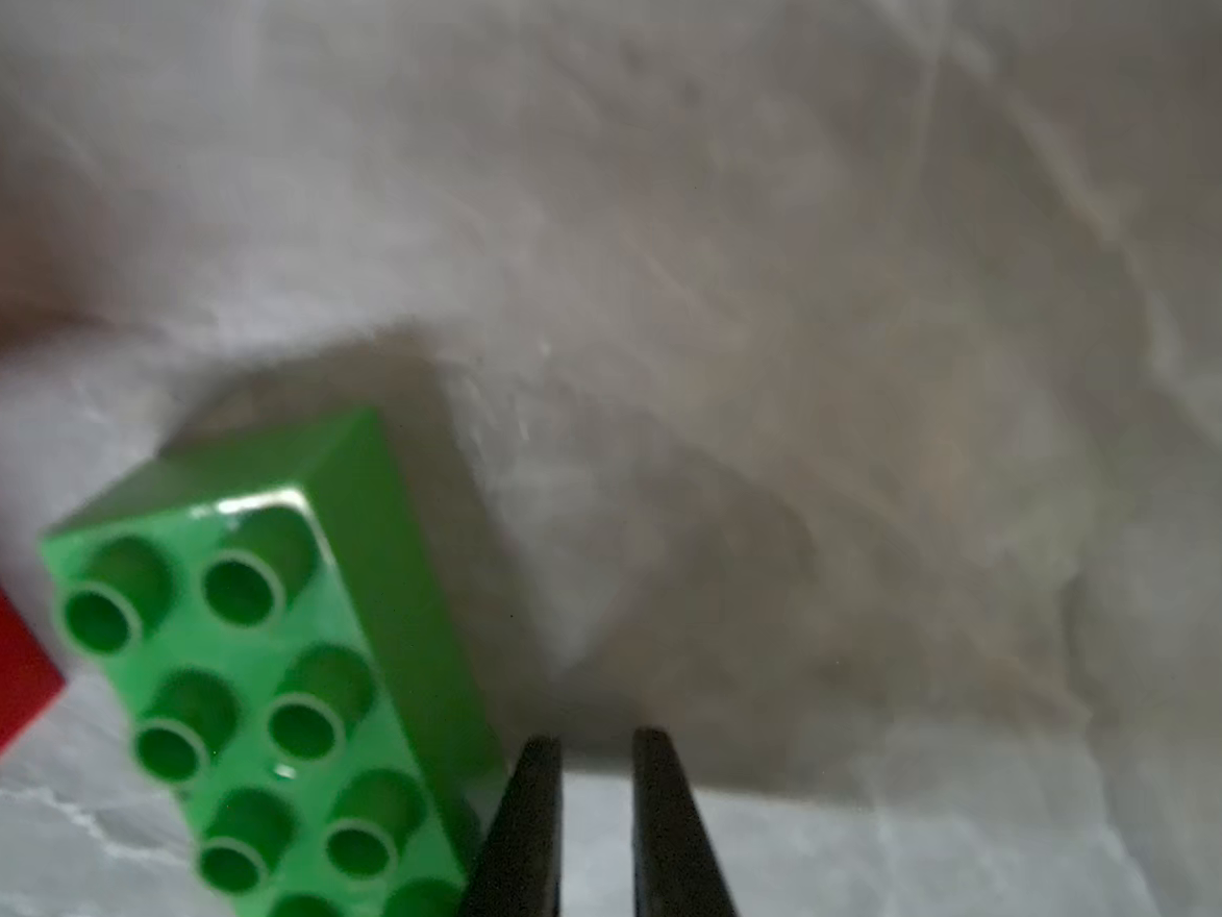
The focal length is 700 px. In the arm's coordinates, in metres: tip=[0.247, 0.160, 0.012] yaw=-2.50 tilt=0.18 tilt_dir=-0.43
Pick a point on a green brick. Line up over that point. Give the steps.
Green brick: pixel (248, 592)
Going straight down, the gripper lands at: (589, 744)
Error right in the picture ~ -0.034 m
Error up in the picture ~ 0.034 m
Picture right, in the arm's axes = (cos(yaw), sin(yaw)) = (cos(-2.50), sin(-2.50)) = (-0.801, -0.598)
Picture up, in the arm's axes = (-sin(yaw), cos(yaw)) = (0.598, -0.801)
Move = error right * picture right + error up * picture up = -0.034 * (-0.801, -0.598) + 0.034 * (0.598, -0.801) = (0.048, -0.007) m
Target = tip + move = (0.247, 0.160) + (0.048, -0.007) = (0.295, 0.153) m
Length of the move = sqrt(0.048**2 + (-0.007)**2) = 0.049 m
Lined up before moving (within 0.02 m)? 0.049 >= 0.02, so no
